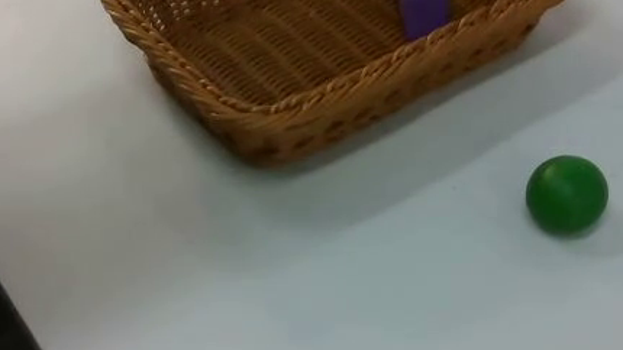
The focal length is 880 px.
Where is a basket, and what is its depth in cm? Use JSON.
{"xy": [262, 18], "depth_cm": 64.6}
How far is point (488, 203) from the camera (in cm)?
52.8
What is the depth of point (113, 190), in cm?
54.2
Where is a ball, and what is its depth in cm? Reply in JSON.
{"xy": [565, 190], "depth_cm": 48.7}
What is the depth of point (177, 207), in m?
0.530
